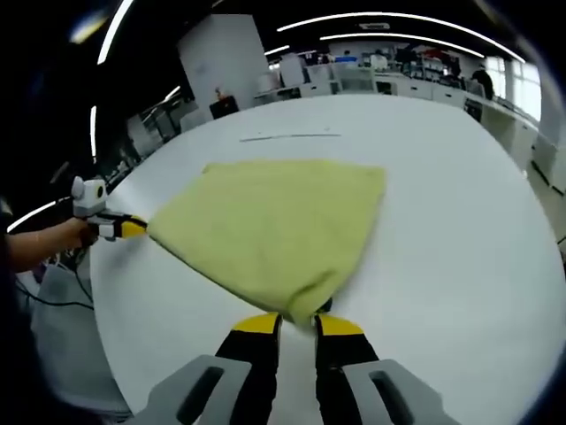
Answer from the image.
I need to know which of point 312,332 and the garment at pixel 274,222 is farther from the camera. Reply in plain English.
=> Probably the garment at pixel 274,222.
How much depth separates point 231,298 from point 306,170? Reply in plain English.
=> Estimated 103 mm.
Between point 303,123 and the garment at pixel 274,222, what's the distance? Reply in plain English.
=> Roughly 362 mm in a straight line.
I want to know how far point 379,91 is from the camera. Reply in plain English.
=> Close to 1572 mm.
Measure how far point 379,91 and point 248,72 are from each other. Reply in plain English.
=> Looks like 2124 mm.
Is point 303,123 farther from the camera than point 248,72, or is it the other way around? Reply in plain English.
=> Point 248,72 sits farther back.
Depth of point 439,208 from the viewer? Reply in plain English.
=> Point 439,208 sits about 161 mm away.
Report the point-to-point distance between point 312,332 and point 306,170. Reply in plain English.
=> Close to 211 mm.
